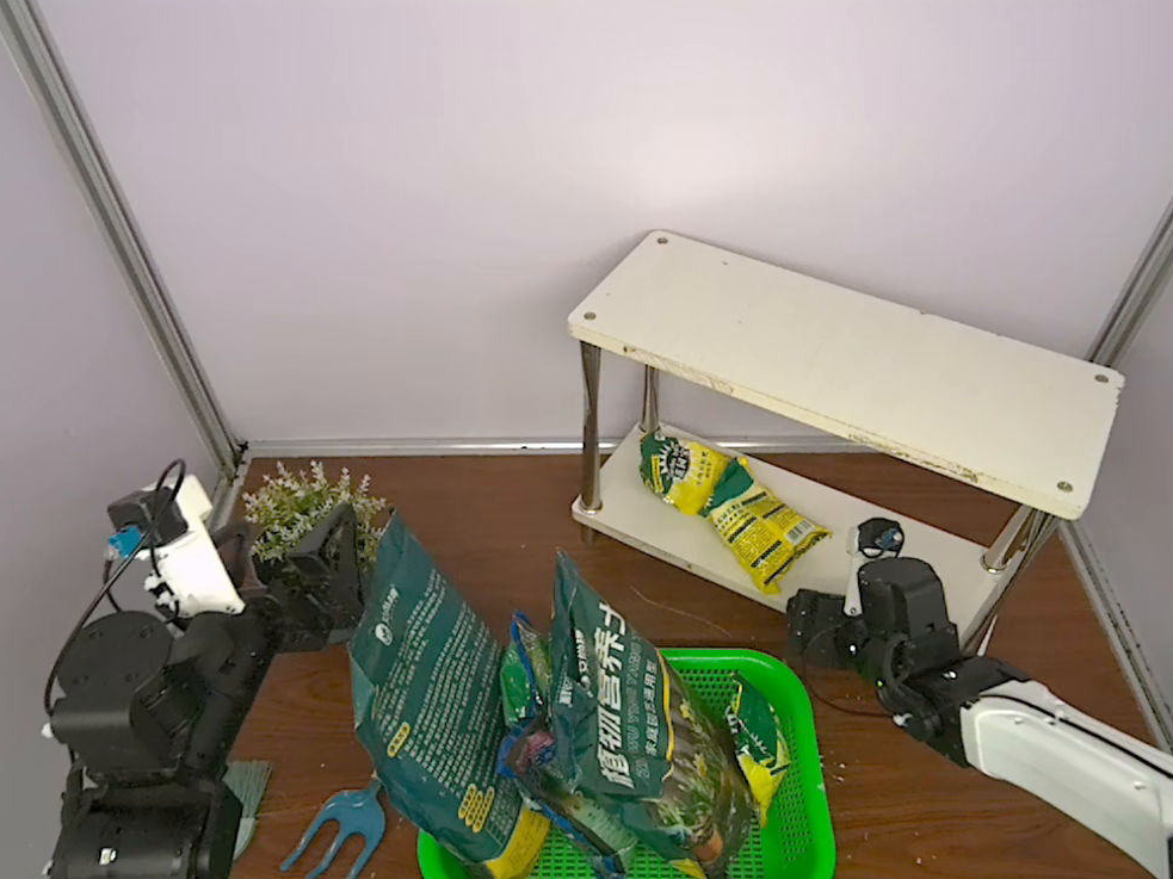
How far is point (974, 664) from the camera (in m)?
0.685
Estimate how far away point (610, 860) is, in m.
0.822
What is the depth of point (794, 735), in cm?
86.3
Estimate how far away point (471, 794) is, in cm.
73.8
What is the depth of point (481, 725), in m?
0.774
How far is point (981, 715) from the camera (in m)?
0.611
